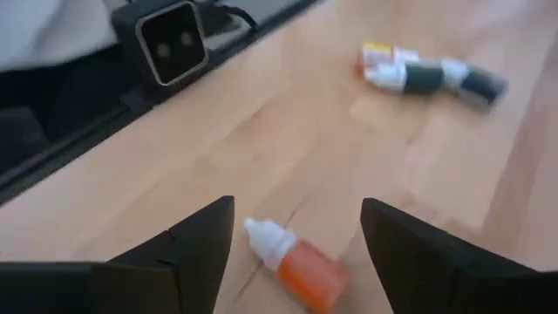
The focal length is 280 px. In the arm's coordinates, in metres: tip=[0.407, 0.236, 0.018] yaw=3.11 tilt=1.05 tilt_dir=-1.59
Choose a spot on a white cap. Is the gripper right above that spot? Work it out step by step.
White cap: pixel (272, 241)
Going straight down, the gripper lands at: (301, 237)
Error right in the image ≈ -0.013 m
Error up in the image ≈ -0.007 m
Image right, in the arm's axes = (cos(yaw), sin(yaw)) = (cos(3.11), sin(3.11)) = (-1.000, 0.032)
Image up, in the arm's axes = (-sin(yaw), cos(yaw)) = (-0.032, -1.000)
Move = error right × image right + error up × image up = -0.013 × (-1.000, 0.032) + (-0.007) × (-0.032, -1.000) = (0.013, 0.007) m
New position = tip + move = (0.407, 0.236) + (0.013, 0.007) = (0.420, 0.243) m
Distance to move = √(0.013² + 0.007²) = 0.015 m
Lined up (within 0.02 m)? 0.015 < 0.02, so yes
